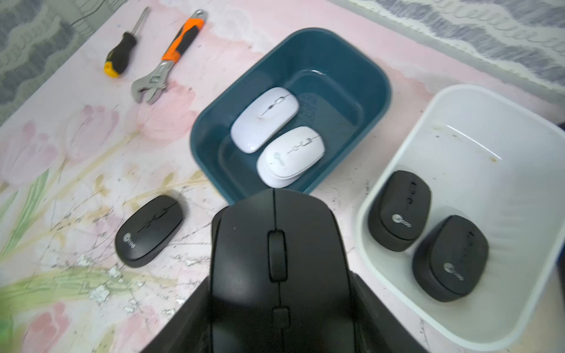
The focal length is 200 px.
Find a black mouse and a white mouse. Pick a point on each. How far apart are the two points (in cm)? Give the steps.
Black mouse: at (148, 231), depth ~ 25.6 cm
White mouse: at (273, 108), depth ~ 28.9 cm
Offset in the image plane ~ 22.7 cm
Depth offset = 28.9 - 25.6 = 3.3 cm
Straight-line distance = sqrt(offset in the image plane**2 + depth offset**2) = sqrt(22.7**2 + 3.3**2) = 22.9 cm
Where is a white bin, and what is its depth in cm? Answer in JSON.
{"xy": [485, 152], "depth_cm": 27.5}
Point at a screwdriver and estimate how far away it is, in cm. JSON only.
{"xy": [118, 55], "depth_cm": 34.5}
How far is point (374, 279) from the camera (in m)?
0.250
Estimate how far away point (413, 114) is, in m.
0.302
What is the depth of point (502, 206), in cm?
25.1
